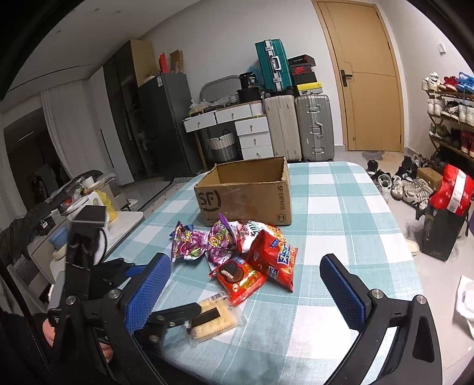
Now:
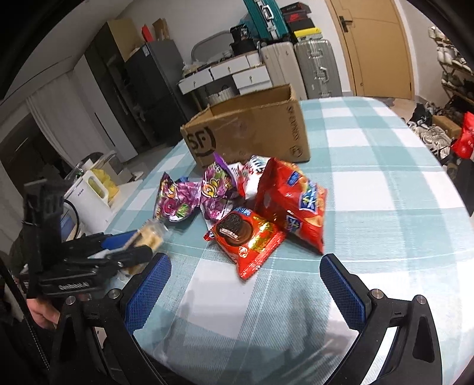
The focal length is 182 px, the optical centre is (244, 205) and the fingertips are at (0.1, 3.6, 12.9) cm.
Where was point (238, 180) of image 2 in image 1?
[236, 238]
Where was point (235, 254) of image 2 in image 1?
[230, 288]
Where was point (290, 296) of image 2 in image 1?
[267, 318]
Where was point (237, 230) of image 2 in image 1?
[233, 272]
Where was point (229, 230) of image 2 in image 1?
[228, 272]
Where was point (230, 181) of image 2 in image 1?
[231, 238]
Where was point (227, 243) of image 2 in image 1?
[225, 280]
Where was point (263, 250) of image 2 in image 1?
[249, 288]
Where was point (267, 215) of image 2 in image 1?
[254, 265]
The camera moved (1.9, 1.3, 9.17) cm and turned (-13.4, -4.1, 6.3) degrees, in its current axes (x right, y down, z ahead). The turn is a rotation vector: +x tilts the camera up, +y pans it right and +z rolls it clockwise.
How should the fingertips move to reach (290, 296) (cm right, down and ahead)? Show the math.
In image 1: (267, 318)
Lens distortion: too large to triangulate
Depth by eye ≈ 14.5 cm
Right of the camera ≈ 4.1 cm
Down from the camera ≈ 8.2 cm
From the fingertips = (right, down, depth) - fingertips = (4.1, 8.2, 14.5) - (0.1, 3.6, 12.9) = (4.0, 4.6, 1.6) cm
If I closed now, would that point be between the fingertips? no
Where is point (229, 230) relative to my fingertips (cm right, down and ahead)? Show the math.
In image 1: (228, 272)
Lens distortion: small
Without the rotation = (228, 272) rotated by (13.4, 4.1, -6.3) degrees = (246, 227)
Disparity in x = 246 - 229 = 17 px
Pixels from centre = 246 - 244 = 2 px
Depth = (focal length * move right - pixels from centre * move ahead) / disparity = (182 * 1.9 - 2 * 9.17) / 17 = (345.8 - 18.34) / 17 = 327.46 / 17 = 19.3 cm
Right of the camera = (x - centre x) * depth / focal length = (229 - 244) * 19.3 / 182 = -1.6 cm
Down from the camera = (y - centre y) * depth / focal length = (230 - 205) * 19.3 / 182 = 2.7 cm
From the fingertips = (right, down, depth) - fingertips = (-1.6, 2.7, 19.3) - (0.1, 3.6, 12.9) = (-1.7, -0.9, 6.4) cm
If I closed now, would that point be between the fingertips? no
